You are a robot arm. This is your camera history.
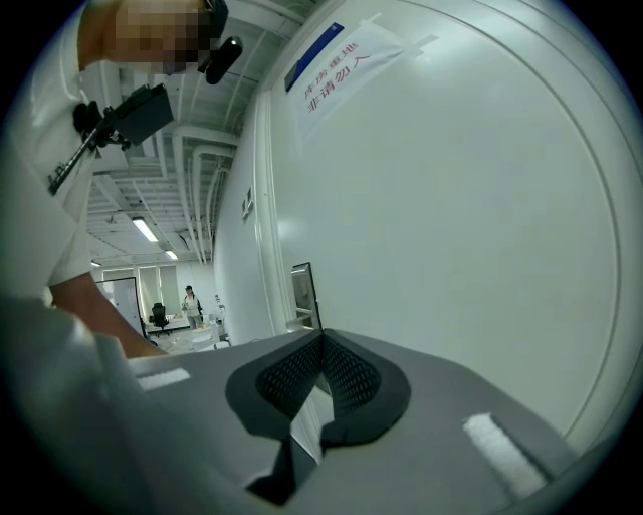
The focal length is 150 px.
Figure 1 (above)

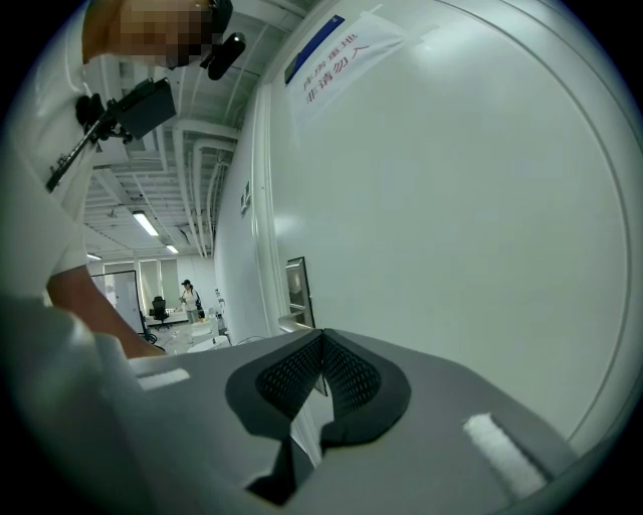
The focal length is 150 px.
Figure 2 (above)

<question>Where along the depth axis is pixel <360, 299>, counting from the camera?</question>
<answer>~8.1 inches</answer>
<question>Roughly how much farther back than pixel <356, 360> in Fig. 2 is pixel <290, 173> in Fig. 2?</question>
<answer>~10.1 inches</answer>
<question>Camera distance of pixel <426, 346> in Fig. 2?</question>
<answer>~5.2 inches</answer>
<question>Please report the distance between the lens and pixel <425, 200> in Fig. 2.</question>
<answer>~5.1 inches</answer>
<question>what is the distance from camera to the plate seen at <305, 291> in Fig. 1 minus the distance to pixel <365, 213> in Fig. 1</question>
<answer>~4.7 inches</answer>
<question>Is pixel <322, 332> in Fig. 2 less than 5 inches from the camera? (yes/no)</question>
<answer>yes</answer>
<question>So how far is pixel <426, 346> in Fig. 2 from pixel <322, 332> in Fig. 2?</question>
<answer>~5.1 inches</answer>
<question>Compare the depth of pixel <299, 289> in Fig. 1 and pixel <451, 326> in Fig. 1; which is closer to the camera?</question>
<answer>pixel <451, 326> in Fig. 1</answer>
